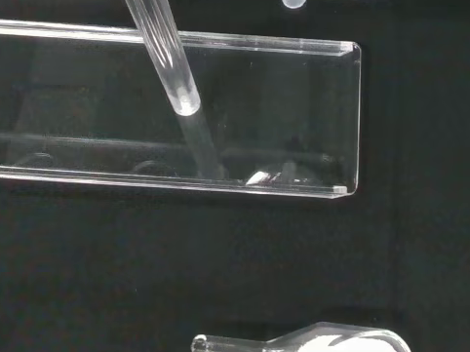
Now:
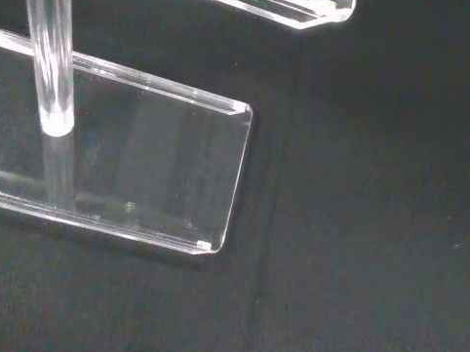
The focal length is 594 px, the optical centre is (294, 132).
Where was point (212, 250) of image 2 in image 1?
[348, 192]
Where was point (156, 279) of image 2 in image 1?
[303, 227]
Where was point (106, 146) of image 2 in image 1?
[233, 113]
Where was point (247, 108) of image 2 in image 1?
[354, 46]
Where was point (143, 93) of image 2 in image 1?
[255, 54]
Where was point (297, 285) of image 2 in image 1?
[439, 211]
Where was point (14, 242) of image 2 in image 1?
[176, 215]
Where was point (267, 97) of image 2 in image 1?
[374, 28]
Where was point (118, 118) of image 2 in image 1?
[237, 84]
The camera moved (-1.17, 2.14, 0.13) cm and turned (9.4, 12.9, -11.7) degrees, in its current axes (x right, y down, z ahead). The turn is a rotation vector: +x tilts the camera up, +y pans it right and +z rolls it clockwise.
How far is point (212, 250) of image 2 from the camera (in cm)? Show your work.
Same point in image 1: (348, 192)
Lens distortion: small
Without the rotation = (348, 192) rotated by (-9.4, -12.9, 11.7) degrees = (190, 290)
Shift in y = 290 - 250 = 40 px
Pixels from centre = 290 - 132 = 158 px
Depth = (focal length * move down - pixels from centre * move ahead) / shift = (594 * 2.14 - 158 * 0.13) / 40 = (1271.16 - 20.54) / 40 = 1250.62 / 40 = 31.3 cm
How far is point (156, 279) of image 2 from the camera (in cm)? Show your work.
Same point in image 1: (303, 227)
Lens distortion: small
Without the rotation = (303, 227) rotated by (-9.4, -12.9, 11.7) degrees = (134, 320)
Shift in y = 320 - 279 = 41 px
Pixels from centre = 320 - 132 = 188 px
Depth = (focal length * move down - pixels from centre * move ahead) / shift = (594 * 2.14 - 188 * 0.13) / 41 = (1271.16 - 24.44) / 41 = 1246.72 / 41 = 30.4 cm
